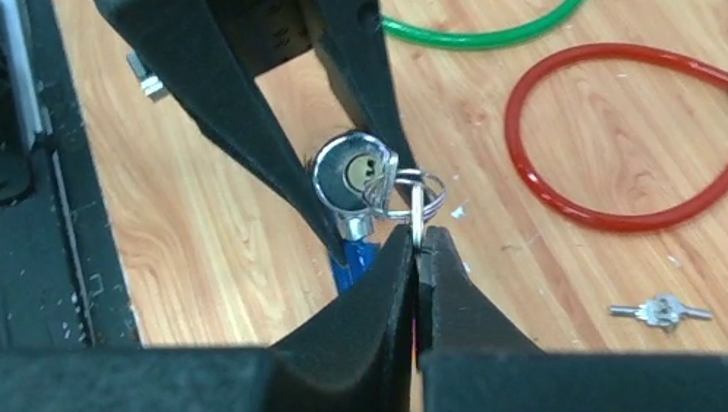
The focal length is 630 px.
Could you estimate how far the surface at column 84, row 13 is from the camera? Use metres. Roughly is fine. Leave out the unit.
0.54
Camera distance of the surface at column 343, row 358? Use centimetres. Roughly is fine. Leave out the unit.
8
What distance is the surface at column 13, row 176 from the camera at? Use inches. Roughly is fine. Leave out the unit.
19
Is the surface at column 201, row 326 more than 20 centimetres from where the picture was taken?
Yes
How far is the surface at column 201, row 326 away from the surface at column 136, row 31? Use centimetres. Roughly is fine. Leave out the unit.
31
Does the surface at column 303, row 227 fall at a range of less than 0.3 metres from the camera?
No
